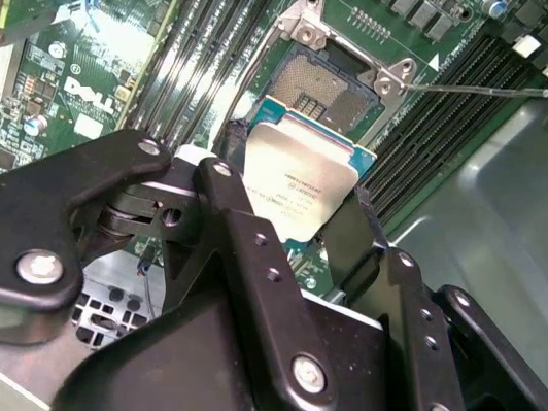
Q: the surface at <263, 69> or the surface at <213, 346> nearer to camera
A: Looking at the surface at <263, 69> and the surface at <213, 346>, what sits nearer the lens is the surface at <213, 346>.
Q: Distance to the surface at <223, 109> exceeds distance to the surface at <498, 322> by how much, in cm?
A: The depth of the surface at <223, 109> minus the depth of the surface at <498, 322> comes out to 3.6 cm.
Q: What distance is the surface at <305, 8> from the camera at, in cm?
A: The surface at <305, 8> sits 18.3 cm from the camera.
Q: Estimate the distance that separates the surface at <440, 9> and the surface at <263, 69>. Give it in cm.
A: The actual distance between the surface at <440, 9> and the surface at <263, 69> is close to 8.5 cm.
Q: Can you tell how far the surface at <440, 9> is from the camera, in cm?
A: The camera is separated from the surface at <440, 9> by 18.4 cm.
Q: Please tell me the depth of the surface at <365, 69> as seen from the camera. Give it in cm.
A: The depth of the surface at <365, 69> is 19.8 cm.
